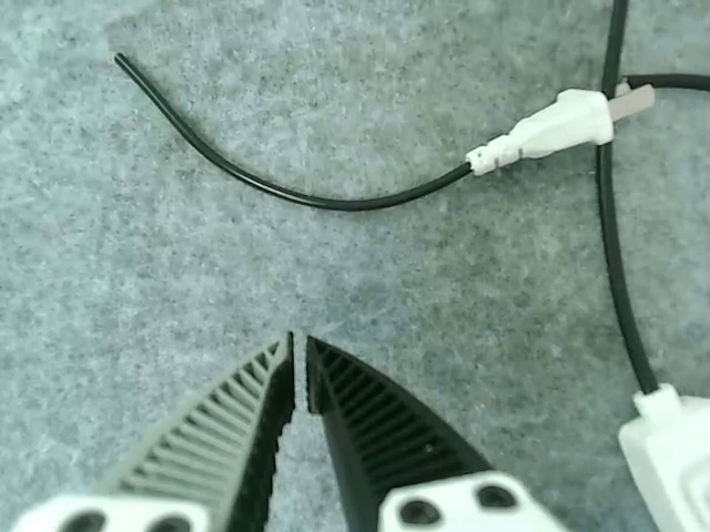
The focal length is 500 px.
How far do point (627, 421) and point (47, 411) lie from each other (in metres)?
0.149

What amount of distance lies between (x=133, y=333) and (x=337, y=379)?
61 mm

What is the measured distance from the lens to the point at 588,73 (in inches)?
5.01

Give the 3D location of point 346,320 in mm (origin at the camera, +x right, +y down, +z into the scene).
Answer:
(1, 15, 127)

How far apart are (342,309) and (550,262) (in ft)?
0.176

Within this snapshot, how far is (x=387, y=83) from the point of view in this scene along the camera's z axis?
0.421ft

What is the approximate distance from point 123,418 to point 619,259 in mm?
132

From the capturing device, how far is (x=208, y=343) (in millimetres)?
128

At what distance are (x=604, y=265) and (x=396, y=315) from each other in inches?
2.12

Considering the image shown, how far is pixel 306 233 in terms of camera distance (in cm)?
12.8

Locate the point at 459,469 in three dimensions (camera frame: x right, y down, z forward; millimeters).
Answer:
(17, 31, 74)

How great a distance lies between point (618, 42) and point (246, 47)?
93 millimetres

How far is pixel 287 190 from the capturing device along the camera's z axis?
0.127m

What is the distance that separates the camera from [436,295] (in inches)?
4.99

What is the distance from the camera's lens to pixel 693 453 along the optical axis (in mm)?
121

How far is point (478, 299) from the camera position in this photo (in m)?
0.127

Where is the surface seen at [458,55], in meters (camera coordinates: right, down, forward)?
(0.029, -0.052, 0.128)

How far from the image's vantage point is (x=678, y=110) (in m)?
0.128
